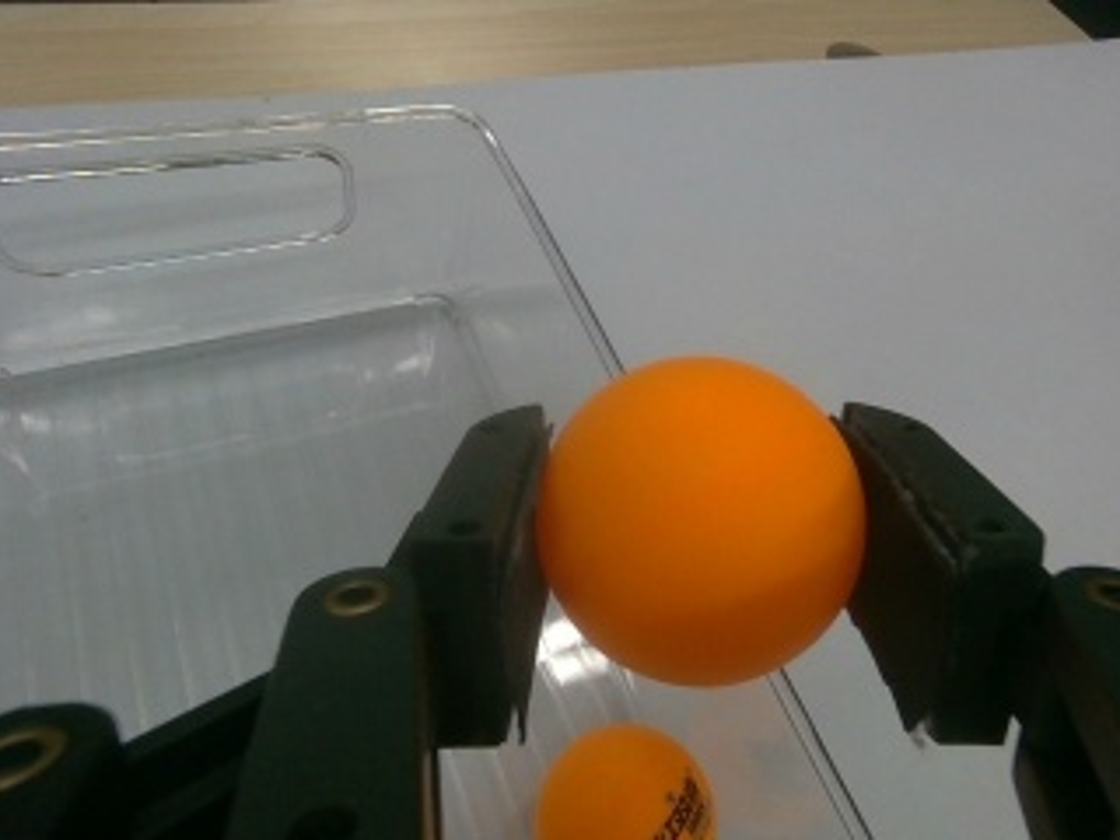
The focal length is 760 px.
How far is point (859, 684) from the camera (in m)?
0.229
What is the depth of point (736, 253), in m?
0.319
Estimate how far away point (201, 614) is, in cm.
19.4
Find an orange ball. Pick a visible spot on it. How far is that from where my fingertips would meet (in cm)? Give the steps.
Where the fingertips would meet: pixel (684, 470), depth ≈ 11.4 cm
Orange ball: pixel (698, 502), depth ≈ 7.6 cm
Forward = object depth - fingertip depth = 7.6 - 11.4 = -3.8 cm
Right of the fingertips ≈ -0.2 cm
Down from the fingertips ≈ 0.1 cm
Distance = √(forward² + right² + down²) = √((-3.8)² + (-0.2)² + 0.1²) = 3.8 cm
